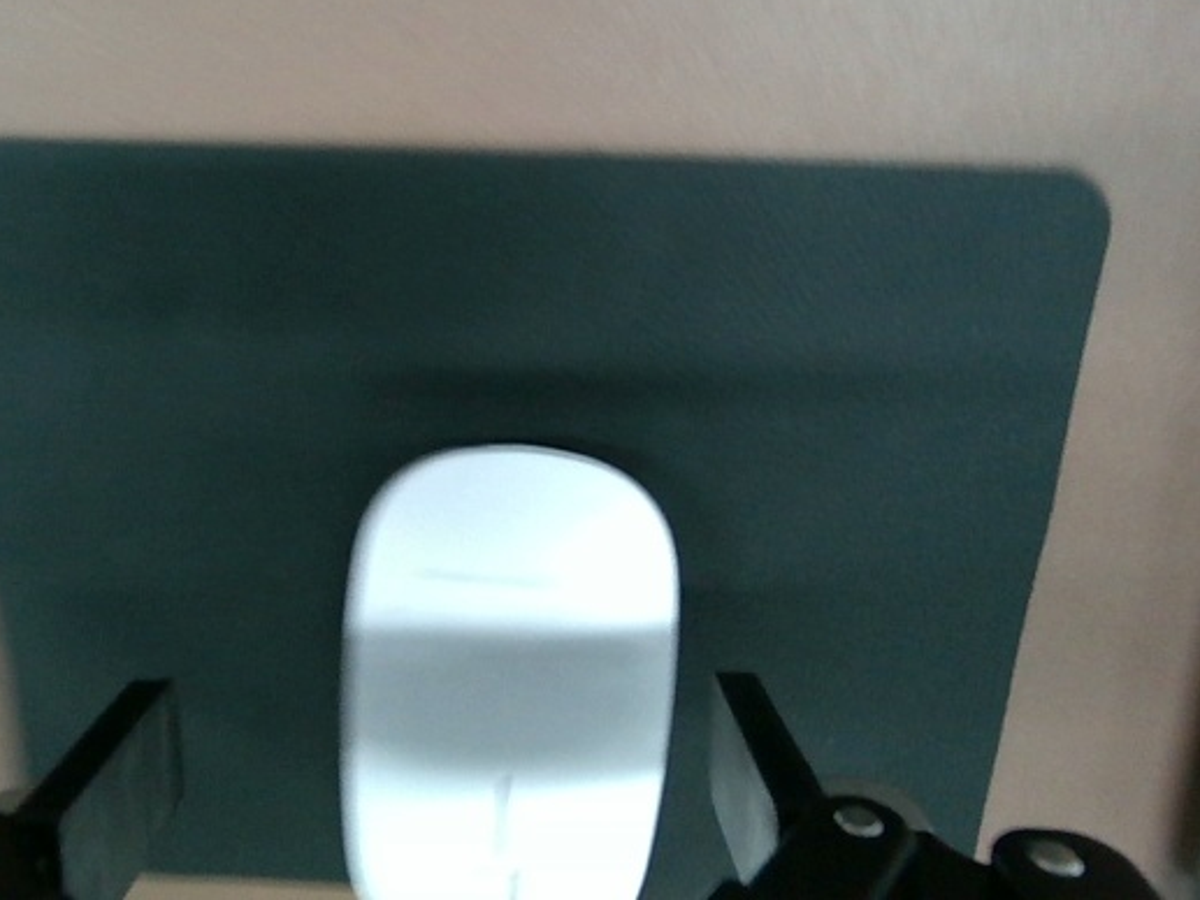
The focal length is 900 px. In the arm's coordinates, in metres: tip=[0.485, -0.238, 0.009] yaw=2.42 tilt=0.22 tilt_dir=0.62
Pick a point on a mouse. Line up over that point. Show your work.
Mouse: pixel (511, 597)
Spot straight below the gripper: (451, 681)
Gap right in the image ~ 0.012 m
Gap up in the image ~ 0.017 m
Image right, in the arm's axes = (cos(yaw), sin(yaw)) = (cos(2.42), sin(2.42)) = (-0.751, 0.661)
Image up, in the arm's axes = (-sin(yaw), cos(yaw)) = (-0.661, -0.751)
Move = gap right * image right + gap up * image up = 0.012 * (-0.751, 0.661) + 0.017 * (-0.661, -0.751) = (-0.020, -0.005) m
New position = tip + move = (0.485, -0.238) + (-0.020, -0.005) = (0.465, -0.243) m
Distance to move = sqrt((-0.020)**2 + (-0.005)**2) = 0.021 m
Lined up already (within 0.02 m)? 0.021 >= 0.02, so no
